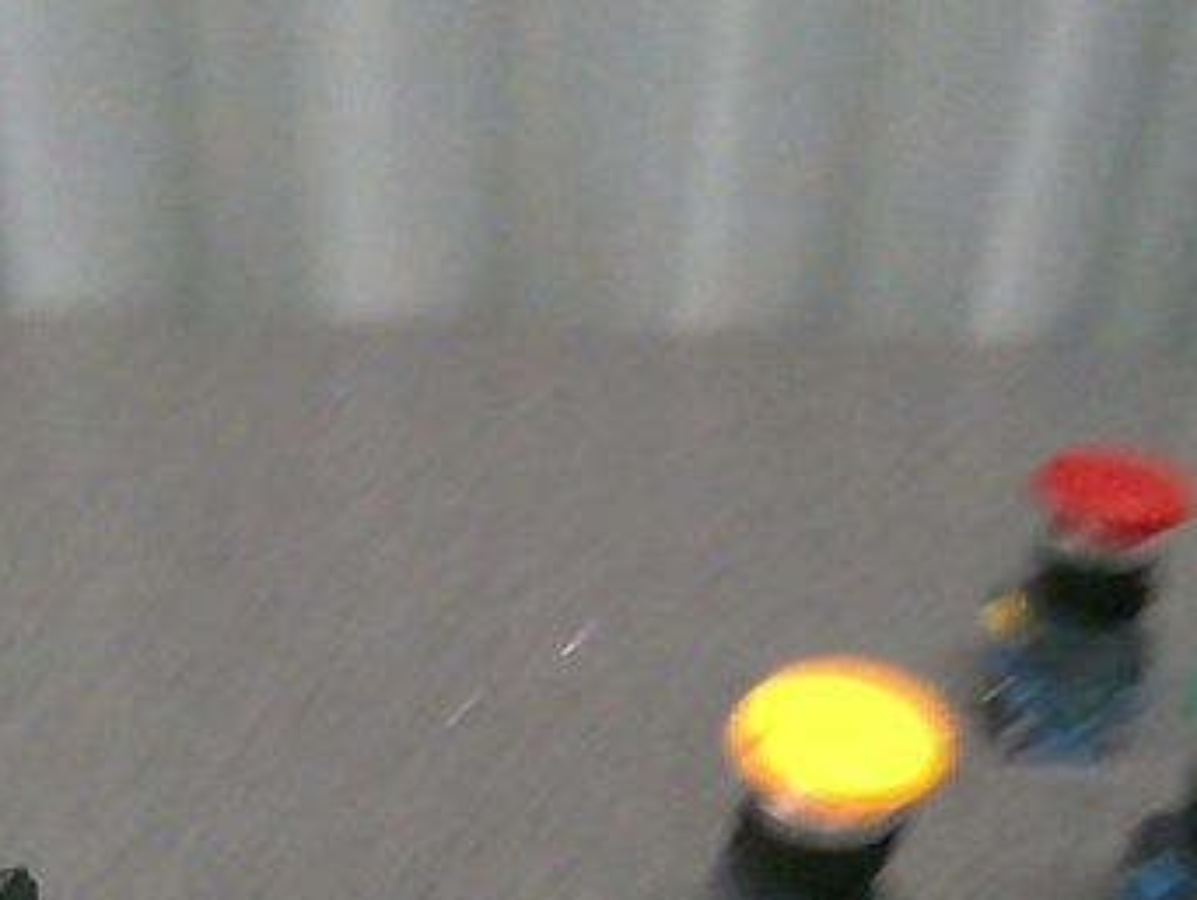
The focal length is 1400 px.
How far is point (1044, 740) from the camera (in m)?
0.367
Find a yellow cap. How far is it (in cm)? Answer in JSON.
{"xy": [838, 744], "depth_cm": 25.2}
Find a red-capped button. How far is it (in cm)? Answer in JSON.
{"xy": [1111, 492], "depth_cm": 33.9}
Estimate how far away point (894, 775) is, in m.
0.245
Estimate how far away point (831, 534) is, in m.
0.480
